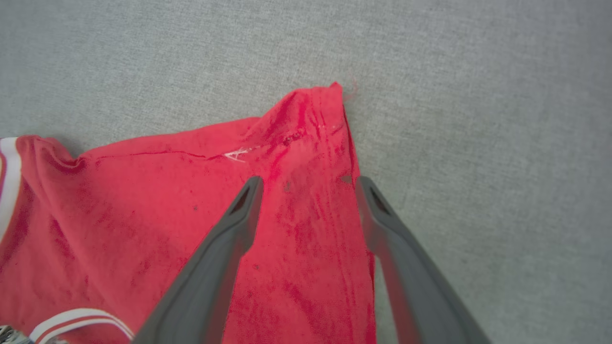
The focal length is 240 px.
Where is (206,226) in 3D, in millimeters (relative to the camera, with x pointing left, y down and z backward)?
(70, 40, -164)

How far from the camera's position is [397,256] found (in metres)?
0.070

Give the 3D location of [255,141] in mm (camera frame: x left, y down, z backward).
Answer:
(34, -20, -158)

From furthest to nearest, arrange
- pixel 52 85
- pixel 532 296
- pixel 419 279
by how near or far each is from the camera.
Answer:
1. pixel 52 85
2. pixel 532 296
3. pixel 419 279

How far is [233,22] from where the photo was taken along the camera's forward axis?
17.4 centimetres

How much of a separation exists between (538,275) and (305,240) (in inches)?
5.70

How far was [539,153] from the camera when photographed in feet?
0.453

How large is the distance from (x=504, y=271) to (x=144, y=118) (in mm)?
272

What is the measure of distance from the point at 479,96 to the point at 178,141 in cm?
20.6

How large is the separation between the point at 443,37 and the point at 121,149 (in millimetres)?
247

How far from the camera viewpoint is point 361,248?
147 millimetres

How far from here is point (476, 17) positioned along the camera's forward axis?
15.0cm

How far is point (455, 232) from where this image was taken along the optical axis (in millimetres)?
143

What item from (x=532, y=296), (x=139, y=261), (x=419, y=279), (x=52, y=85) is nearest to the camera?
(x=419, y=279)

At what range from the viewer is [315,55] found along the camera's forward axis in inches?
6.38

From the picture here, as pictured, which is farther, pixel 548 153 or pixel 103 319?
pixel 103 319

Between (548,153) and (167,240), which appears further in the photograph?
(167,240)

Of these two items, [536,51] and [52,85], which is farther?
[52,85]

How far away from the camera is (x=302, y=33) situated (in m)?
0.165

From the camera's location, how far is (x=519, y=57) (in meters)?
0.144

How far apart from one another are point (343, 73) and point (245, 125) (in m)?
0.076

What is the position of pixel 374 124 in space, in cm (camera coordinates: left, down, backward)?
(-4.5, -3.0, -15.3)

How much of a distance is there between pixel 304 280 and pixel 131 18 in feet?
0.825
